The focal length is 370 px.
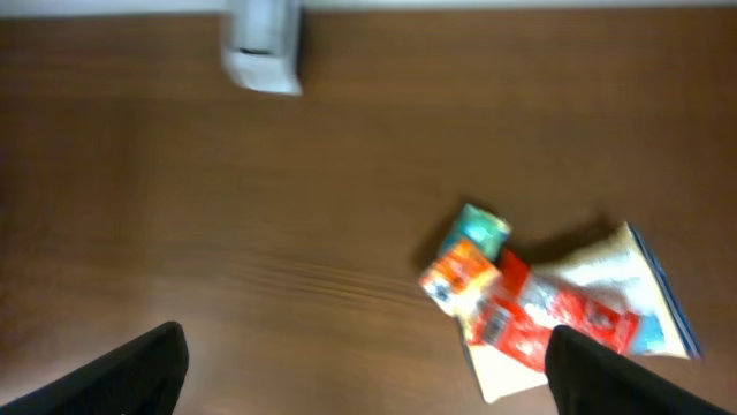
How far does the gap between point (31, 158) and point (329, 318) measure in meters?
0.589

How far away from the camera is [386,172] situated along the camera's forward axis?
0.505 m

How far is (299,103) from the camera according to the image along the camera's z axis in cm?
54.9

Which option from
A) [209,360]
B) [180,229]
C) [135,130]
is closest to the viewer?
[209,360]

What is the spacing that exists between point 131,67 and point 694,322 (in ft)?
2.839

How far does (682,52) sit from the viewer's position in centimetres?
46.0

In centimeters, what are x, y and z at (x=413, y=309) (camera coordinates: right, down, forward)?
(6.1, 12.9, 46.6)

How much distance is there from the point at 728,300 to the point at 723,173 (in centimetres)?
14.3

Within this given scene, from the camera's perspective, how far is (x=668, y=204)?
433 mm

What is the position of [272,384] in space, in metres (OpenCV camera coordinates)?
(-0.121, 0.231, 0.483)

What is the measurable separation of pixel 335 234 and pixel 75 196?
443 mm

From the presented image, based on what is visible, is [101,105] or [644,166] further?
[101,105]

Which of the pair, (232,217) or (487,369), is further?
(232,217)

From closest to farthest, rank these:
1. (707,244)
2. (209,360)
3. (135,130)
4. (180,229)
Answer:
(707,244)
(209,360)
(180,229)
(135,130)

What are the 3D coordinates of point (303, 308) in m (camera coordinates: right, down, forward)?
(-0.082, 0.135, 0.493)

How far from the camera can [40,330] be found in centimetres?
56.5

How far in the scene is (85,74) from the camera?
642 millimetres

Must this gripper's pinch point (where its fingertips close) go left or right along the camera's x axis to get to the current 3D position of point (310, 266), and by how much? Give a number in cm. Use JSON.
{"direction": "left", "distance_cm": 7.3}

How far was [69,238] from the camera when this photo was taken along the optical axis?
586mm

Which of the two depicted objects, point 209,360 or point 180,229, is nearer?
point 209,360

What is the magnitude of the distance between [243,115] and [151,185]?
180 mm

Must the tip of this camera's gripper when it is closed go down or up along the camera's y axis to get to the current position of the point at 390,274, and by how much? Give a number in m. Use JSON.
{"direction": "down", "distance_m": 0.053}

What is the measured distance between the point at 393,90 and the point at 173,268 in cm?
40.7

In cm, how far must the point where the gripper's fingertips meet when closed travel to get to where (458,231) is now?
36.0

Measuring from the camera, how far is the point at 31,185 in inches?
24.43

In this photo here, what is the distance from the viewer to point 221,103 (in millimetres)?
576

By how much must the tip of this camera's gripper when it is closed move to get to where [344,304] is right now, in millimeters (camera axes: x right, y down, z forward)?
(-26, 93, 389)
